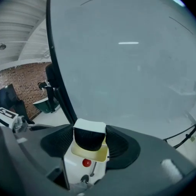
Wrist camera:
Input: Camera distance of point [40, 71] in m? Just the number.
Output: 2.00
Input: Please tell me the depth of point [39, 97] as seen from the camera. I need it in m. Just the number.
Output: 2.11
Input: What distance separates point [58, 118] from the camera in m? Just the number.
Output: 1.66
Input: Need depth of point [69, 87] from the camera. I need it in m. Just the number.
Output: 0.13
